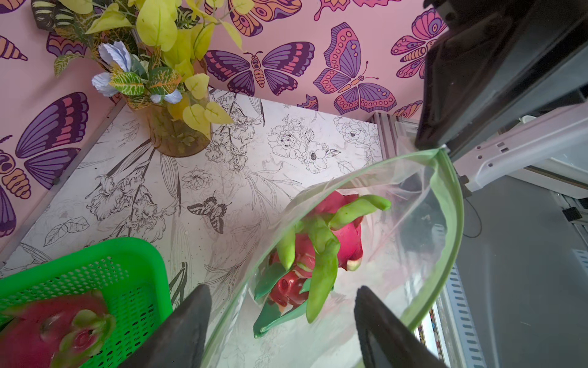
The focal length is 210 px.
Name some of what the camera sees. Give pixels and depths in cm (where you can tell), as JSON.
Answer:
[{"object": "green basket", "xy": [139, 270], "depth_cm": 32.6}, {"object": "dragon fruit", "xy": [330, 242]}]

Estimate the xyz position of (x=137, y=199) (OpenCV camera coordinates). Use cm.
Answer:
(-29.7, 3.6, 41.9)

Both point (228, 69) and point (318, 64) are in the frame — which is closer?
point (318, 64)

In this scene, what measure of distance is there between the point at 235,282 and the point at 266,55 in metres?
0.527

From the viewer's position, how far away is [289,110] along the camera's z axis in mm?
618

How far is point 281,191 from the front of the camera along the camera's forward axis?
47.9 centimetres

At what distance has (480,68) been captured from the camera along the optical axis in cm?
10.5

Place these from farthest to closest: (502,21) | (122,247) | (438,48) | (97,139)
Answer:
1. (97,139)
2. (122,247)
3. (438,48)
4. (502,21)

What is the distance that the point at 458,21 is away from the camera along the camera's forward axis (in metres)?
0.130

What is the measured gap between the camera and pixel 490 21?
0.355 ft

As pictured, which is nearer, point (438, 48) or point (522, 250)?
point (438, 48)

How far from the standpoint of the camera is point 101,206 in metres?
0.401

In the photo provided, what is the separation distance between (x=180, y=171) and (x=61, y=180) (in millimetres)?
235

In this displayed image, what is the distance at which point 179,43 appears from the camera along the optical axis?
0.348m

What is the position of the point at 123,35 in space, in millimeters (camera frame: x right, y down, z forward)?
(-245, -206, 314)

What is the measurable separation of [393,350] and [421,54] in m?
0.643

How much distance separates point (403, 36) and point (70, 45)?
72.4 cm

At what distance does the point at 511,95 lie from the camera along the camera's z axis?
10.3cm
